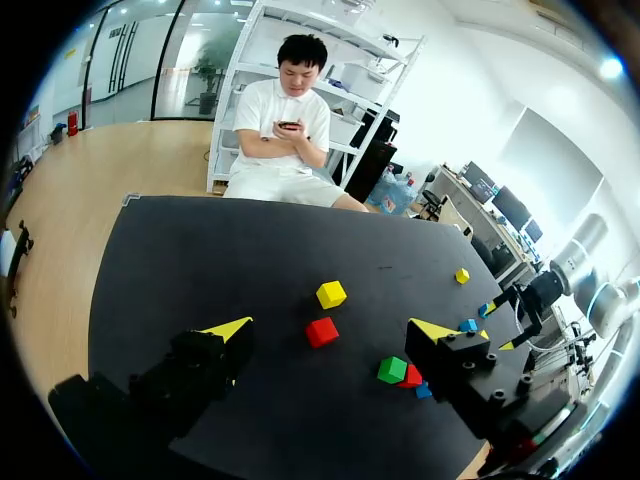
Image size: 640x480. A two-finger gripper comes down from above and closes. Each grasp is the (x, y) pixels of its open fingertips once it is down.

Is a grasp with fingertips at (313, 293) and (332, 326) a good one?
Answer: No

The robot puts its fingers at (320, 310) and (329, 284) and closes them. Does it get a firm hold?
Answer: Yes

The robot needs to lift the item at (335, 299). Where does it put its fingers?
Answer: [[316, 281], [338, 317]]

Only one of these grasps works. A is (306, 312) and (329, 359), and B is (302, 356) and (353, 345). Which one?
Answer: A

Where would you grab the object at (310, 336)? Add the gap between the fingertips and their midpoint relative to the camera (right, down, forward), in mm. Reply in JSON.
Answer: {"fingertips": [[309, 320], [328, 349]], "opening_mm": 49, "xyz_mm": [-15, 126, 273]}

